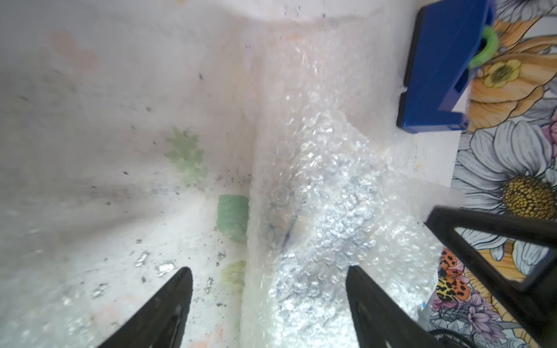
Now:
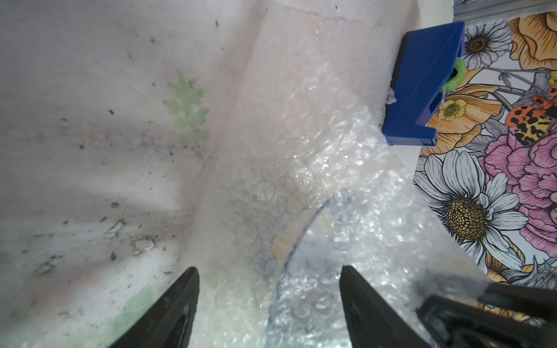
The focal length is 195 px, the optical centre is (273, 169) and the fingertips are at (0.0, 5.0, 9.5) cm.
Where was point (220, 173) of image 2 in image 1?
[222, 200]
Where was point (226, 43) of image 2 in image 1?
[212, 90]
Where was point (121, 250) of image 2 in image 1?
[149, 274]
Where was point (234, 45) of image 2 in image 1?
[220, 89]
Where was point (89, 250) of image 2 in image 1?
[125, 276]
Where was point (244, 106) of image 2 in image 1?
[236, 138]
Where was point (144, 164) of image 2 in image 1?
[156, 206]
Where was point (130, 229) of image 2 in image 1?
[153, 257]
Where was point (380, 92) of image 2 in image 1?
[385, 84]
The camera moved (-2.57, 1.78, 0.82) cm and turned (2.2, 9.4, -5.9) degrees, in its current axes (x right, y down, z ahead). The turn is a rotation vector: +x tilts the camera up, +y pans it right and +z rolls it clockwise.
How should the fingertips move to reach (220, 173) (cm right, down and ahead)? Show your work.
Same point in image 1: (222, 200)
Lens distortion: small
Without the rotation = (222, 200) rotated by (-2.2, -9.4, 5.9) degrees = (182, 202)
Parallax in x = 182 − 220 = -38 px
Pixels from centre = 182 − 273 = -91 px
Depth = (focal length × move right − pixels from centre × move ahead) / parallax = (195 × (-2.57) − (-91) × 0.82) / (-38) = (-501.15 − (-74.62)) / (-38) = -426.53 / (-38) = 11.2 cm
Right of the camera = (x − centre x) × depth / focal length = (220 − 273) × 11.2 / 195 = -3.0 cm
Down from the camera = (y − centre y) × depth / focal length = (173 − 169) × 11.2 / 195 = 0.2 cm
From the fingertips = (right, down, depth) − fingertips = (-3.0, 0.2, 11.2) − (0.0, 5.0, 9.5) = (-3.0, -4.8, 1.7) cm
Between the fingers? no
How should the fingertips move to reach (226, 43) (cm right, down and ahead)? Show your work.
Same point in image 1: (212, 90)
Lens distortion: small
Without the rotation = (212, 90) rotated by (-2.2, -9.4, 5.9) degrees = (185, 86)
Parallax in y = 86 − 43 = 43 px
Pixels from centre = 86 − 169 = -83 px
Depth = (focal length × move down − pixels from centre × move ahead) / parallax = (195 × 1.78 − (-83) × 0.82) / 43 = (347.1 − (-68.06)) / 43 = 415.16 / 43 = 9.7 cm
Right of the camera ≈ -2.3 cm
Down from the camera ≈ -5.8 cm
From the fingertips = (right, down, depth) − fingertips = (-2.3, -5.8, 9.7) − (0.0, 5.0, 9.5) = (-2.3, -10.8, 0.2) cm
Between the fingers? no
